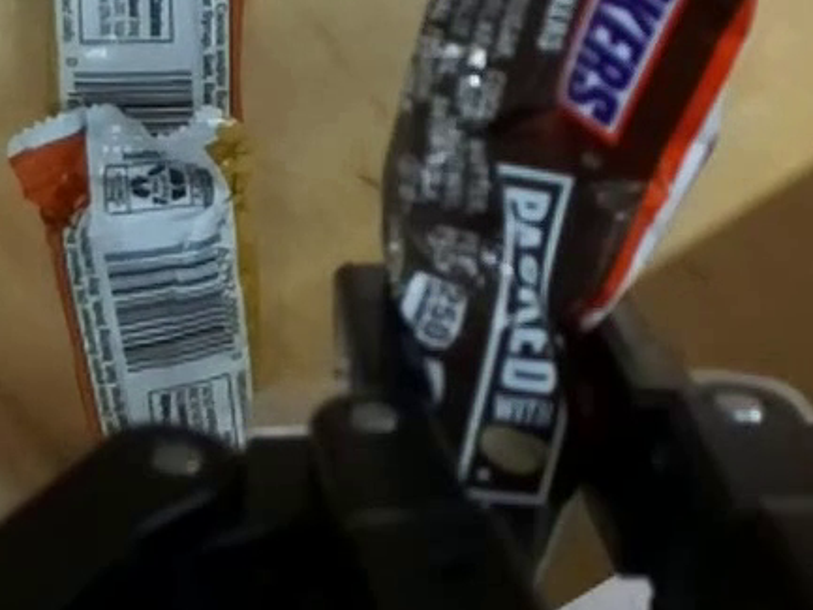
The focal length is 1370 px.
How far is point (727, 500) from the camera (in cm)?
11.1
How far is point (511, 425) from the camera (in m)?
0.146
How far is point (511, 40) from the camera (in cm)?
13.4
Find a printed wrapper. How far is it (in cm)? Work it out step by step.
Location: (130, 188)
Edges: (58, 282), (251, 268)
Size in the image = √((251 - 58)² + (282 - 268)²) = 194 px
True size ≈ 3.9 cm
Depth = focal length × true size / size in the image = 1370 × 3.9 / 194 = 27.5 cm
